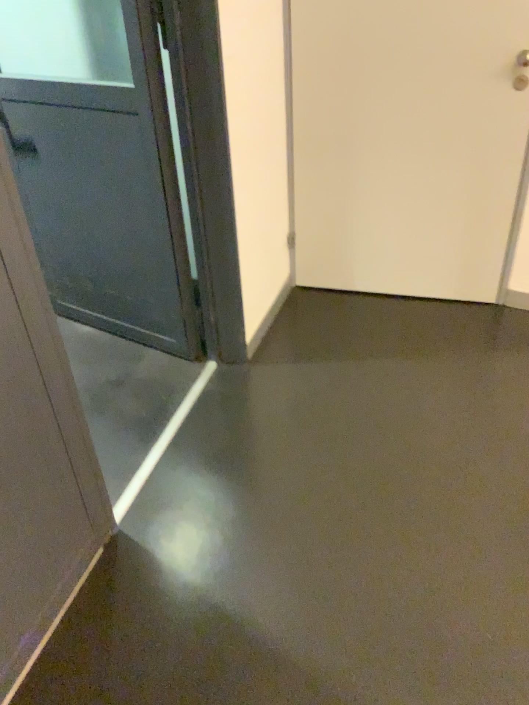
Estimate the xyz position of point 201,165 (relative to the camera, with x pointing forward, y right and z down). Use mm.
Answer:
(1948, -205, -593)

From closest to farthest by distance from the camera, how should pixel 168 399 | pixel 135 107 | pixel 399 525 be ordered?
pixel 399 525 → pixel 135 107 → pixel 168 399

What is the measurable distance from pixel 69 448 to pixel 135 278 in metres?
1.02

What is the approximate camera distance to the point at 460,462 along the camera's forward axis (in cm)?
188

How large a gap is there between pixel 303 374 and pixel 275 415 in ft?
0.87

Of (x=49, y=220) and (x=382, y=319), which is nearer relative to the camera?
(x=49, y=220)

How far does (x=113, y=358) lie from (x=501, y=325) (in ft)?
5.46

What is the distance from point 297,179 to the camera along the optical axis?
2592 millimetres

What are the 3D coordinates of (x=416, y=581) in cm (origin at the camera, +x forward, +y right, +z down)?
(155, 40, 62)

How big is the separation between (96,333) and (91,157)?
831mm

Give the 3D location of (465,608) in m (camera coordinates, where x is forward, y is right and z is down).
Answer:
(1.48, 0.51, 0.66)

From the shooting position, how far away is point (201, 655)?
141cm

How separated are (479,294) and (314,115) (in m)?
1.07

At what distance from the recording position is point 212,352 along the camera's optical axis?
240 centimetres

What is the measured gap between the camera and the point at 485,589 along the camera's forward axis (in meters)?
1.52

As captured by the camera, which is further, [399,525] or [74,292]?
[74,292]

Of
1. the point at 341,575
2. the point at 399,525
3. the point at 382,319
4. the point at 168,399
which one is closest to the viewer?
the point at 341,575

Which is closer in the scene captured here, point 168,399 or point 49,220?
point 168,399

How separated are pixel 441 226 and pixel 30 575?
2.03 metres

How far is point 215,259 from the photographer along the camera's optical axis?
2139 millimetres

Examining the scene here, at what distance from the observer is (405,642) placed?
142cm

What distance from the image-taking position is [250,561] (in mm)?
1618

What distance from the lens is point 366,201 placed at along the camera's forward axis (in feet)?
8.41
